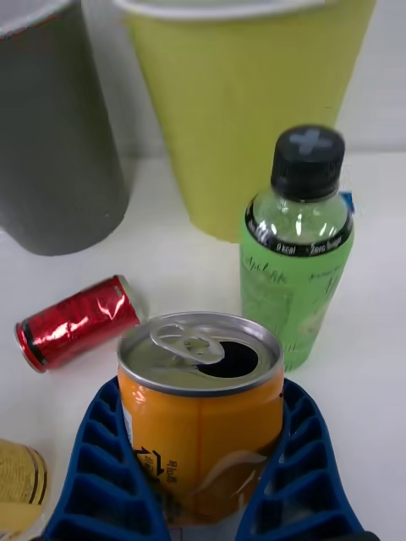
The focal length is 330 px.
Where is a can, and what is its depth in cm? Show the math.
Location: (54, 336)
Opposite edges: (22, 352), (134, 296)
Apparent span = √((134 − 22)² + (352 − 296)²) = 125 px
Actual span ≈ 10.5 cm
Depth = focal length × actual span ÷ apparent span = 330 × 10.5 ÷ 125 = 27.7 cm
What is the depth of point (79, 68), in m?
0.284
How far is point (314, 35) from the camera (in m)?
0.207
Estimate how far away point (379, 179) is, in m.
0.427
